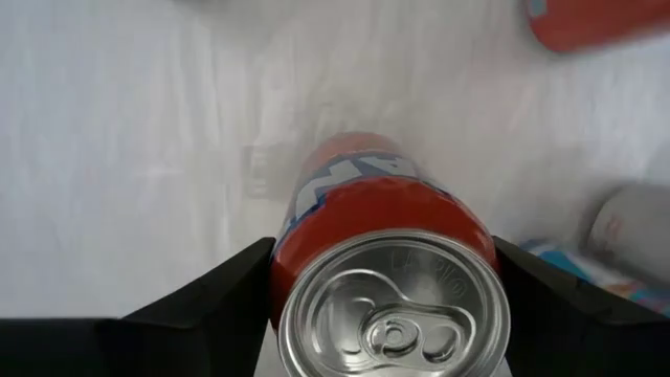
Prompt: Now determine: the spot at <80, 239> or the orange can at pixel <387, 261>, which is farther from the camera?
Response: The spot at <80, 239>.

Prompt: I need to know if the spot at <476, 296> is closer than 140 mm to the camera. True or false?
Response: True.

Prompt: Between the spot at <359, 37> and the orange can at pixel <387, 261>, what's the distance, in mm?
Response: Around 138 mm.

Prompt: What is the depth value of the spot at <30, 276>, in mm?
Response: Around 192 mm.

